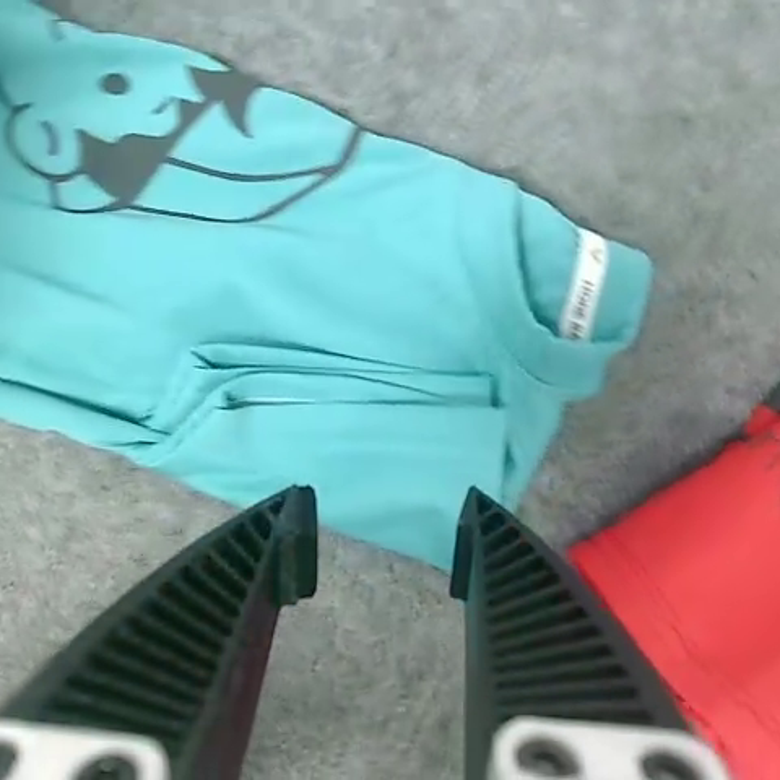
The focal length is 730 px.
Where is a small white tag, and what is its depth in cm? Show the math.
Pixel: (590, 264)
Edge pixels: (573, 338), (597, 235)
Size in the image = √((597 - 573)² + (338 - 235)²) = 106 px
Real size ≈ 3.9 cm
Distance from the camera = focal length × real size / size in the image = 730 × 3.9 / 106 = 26.9 cm
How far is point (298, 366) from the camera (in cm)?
26.7
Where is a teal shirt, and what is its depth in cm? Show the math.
Pixel: (111, 242)
Edge pixels: (149, 467), (261, 85)
Size in the image = √((261 - 149)² + (467 - 85)²) = 398 px
Real size ≈ 14.3 cm
Distance from the camera = focal length × real size / size in the image = 730 × 14.3 / 398 = 26.2 cm
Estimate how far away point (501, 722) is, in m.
0.081
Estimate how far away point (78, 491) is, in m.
0.269
